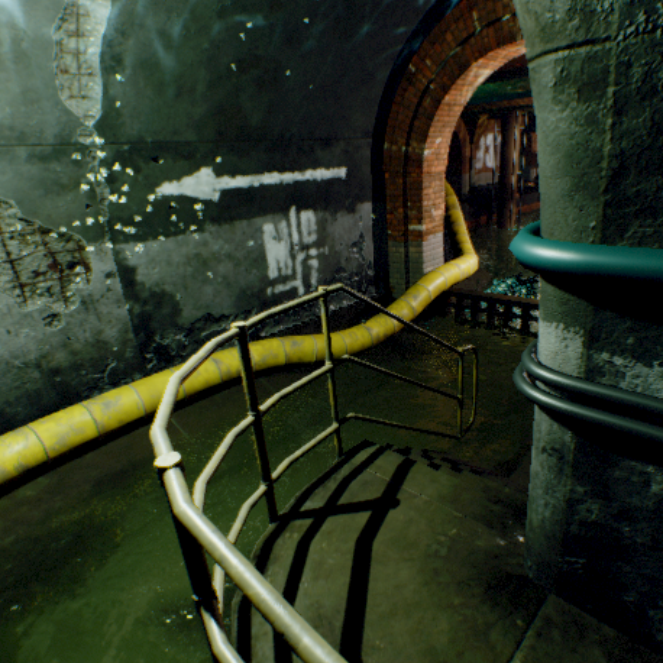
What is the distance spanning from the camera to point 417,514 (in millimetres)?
2685

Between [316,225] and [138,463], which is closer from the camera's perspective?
[138,463]

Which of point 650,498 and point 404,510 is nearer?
point 650,498

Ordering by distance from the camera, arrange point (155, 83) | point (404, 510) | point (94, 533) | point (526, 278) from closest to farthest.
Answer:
point (404, 510) → point (94, 533) → point (155, 83) → point (526, 278)

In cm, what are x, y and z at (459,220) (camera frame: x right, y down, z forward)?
(296, -250, 1047)

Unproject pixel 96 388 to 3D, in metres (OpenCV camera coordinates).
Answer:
(-2.51, 0.63, 5.21)

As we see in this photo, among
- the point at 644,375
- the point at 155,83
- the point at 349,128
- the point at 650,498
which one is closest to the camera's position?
the point at 644,375

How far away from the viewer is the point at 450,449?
4680 mm

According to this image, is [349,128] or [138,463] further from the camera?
[349,128]

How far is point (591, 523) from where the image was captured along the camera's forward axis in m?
1.82

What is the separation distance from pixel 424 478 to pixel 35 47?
176 inches

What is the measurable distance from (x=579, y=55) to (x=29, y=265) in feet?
15.7

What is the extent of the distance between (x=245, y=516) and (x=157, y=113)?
4.25 m

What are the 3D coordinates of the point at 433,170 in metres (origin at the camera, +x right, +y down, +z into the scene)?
(1.70, -2.63, 7.62)

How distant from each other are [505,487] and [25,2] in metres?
5.06

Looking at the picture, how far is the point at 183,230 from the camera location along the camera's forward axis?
558 cm

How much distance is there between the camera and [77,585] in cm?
368

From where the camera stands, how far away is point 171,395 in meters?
1.71

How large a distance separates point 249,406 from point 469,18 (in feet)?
20.2

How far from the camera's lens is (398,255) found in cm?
808

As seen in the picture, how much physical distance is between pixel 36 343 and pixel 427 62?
608 cm

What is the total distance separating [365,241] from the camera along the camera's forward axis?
25.7ft

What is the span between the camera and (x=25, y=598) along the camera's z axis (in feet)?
11.6
